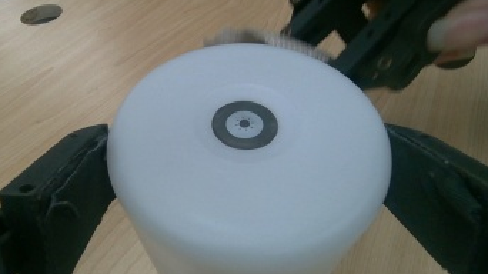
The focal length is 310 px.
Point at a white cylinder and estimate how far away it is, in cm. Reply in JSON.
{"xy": [248, 157], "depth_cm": 7.1}
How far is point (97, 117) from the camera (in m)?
0.258
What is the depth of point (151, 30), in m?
0.343
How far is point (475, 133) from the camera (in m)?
0.238
